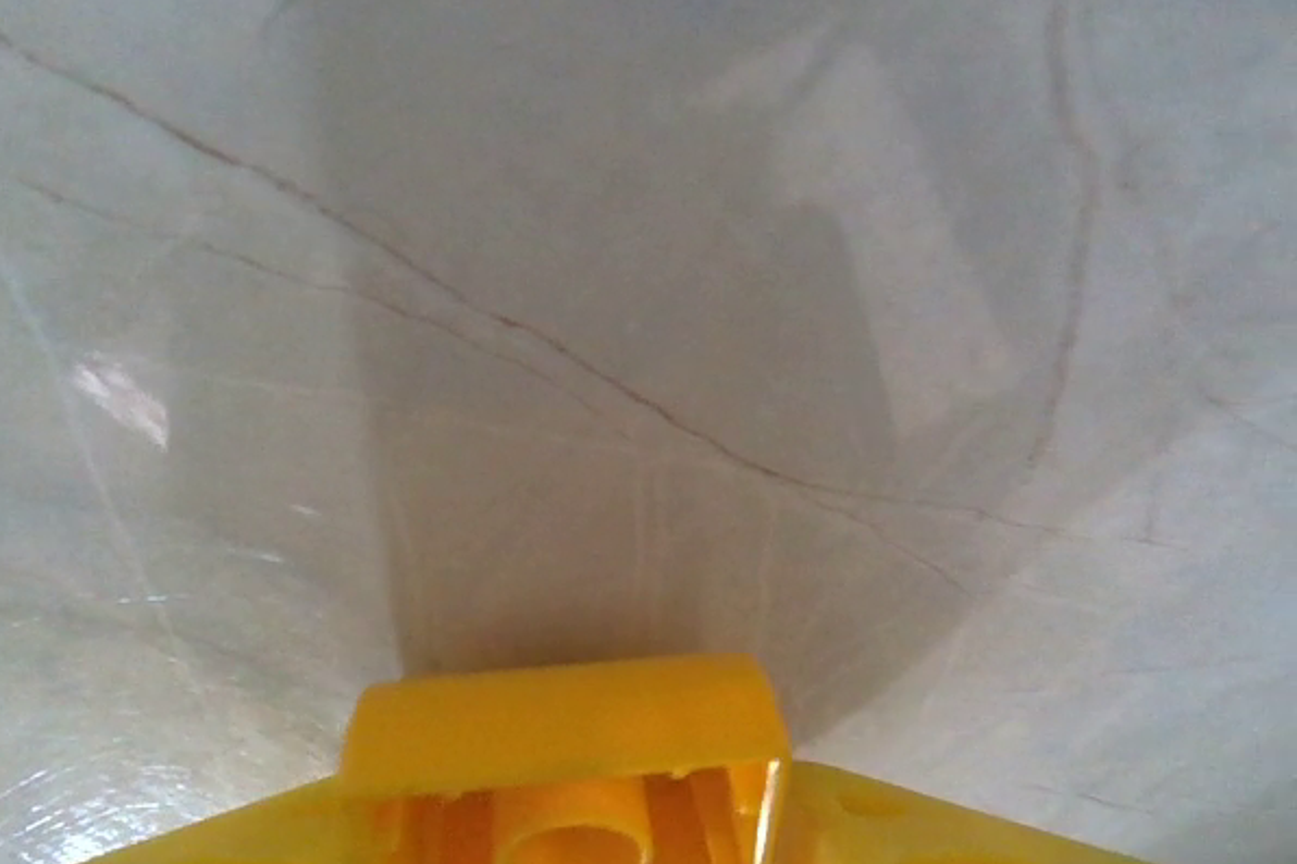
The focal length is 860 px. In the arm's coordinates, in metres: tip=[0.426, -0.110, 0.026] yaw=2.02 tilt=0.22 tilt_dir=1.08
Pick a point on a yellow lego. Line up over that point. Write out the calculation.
Yellow lego: pixel (569, 825)
Where the gripper would land: (595, 804)
Error right in the picture ≈ -0.003 m
Error up in the picture ≈ 0.016 m, ignoring height (the point only appears below the landing spot because of the viewpoint)
Picture right, in the arm's axes = (cos(yaw), sin(yaw)) = (cos(2.02), sin(2.02)) = (-0.434, 0.901)
Picture up, in the arm's axes = (-sin(yaw), cos(yaw)) = (-0.901, -0.434)
Move = error right × picture right + error up × picture up = -0.003 × (-0.434, 0.901) + 0.016 × (-0.901, -0.434) = (-0.013, -0.010) m
New position = tip + move = (0.426, -0.110) + (-0.013, -0.010) = (0.413, -0.120) m
Length of the move = √((-0.013)² + (-0.010)²) = 0.016 m
Lined up before the move (within 0.02 m)? 0.016 < 0.02, so yes
